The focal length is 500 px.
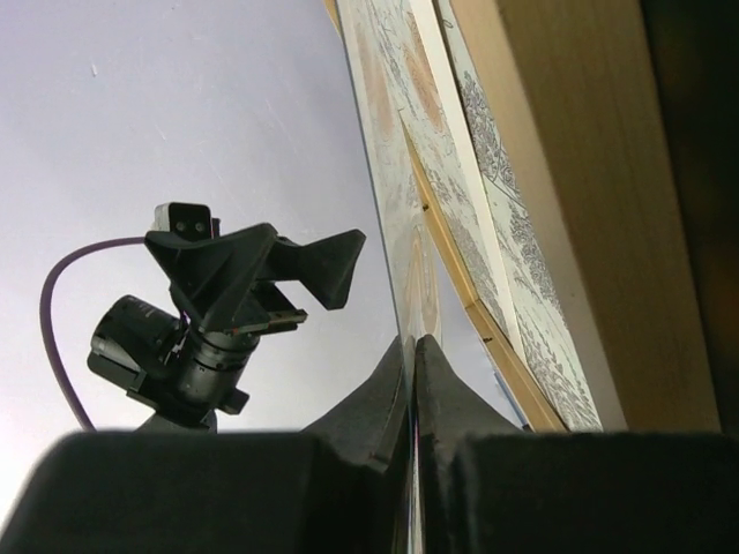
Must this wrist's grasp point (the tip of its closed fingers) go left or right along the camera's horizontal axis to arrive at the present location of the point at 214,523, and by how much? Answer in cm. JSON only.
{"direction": "left", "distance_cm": 2.3}

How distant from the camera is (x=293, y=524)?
1.19 inches

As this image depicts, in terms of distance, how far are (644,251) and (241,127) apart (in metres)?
0.63

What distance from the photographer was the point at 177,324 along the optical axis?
45.1 cm

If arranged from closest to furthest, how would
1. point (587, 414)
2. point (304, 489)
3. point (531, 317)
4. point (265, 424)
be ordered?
point (304, 489) < point (587, 414) < point (531, 317) < point (265, 424)

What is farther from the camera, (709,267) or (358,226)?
(358,226)

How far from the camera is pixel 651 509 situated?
28mm

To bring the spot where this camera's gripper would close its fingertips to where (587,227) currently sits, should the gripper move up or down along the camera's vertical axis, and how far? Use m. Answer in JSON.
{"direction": "up", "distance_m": 0.026}

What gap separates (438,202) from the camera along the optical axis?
37.2 cm

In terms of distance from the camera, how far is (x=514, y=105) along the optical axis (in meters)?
0.06

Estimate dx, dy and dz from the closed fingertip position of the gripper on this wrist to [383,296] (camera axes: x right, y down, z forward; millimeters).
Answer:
(9, 7, 572)

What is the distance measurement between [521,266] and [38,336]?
72.3 cm

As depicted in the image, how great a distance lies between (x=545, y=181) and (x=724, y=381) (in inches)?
1.68

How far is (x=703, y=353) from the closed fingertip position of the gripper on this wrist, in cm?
8.7

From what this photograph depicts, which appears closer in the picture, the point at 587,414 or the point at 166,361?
the point at 587,414

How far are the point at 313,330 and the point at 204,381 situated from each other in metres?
0.29

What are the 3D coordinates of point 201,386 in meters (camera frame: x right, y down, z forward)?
(-0.143, 0.094, 0.445)

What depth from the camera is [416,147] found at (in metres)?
0.35

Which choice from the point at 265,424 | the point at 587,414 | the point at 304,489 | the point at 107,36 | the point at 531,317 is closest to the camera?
the point at 304,489

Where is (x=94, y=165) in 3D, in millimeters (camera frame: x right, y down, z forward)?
(-332, -135, 638)

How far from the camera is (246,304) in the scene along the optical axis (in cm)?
39.0

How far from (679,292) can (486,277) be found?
24.4cm

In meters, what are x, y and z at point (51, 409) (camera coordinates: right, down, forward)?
(-0.447, 0.187, 0.744)

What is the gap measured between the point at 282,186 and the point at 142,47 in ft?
0.71

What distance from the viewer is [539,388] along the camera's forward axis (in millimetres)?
316

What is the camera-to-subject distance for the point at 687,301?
6.6 cm

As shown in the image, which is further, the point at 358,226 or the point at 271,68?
the point at 358,226
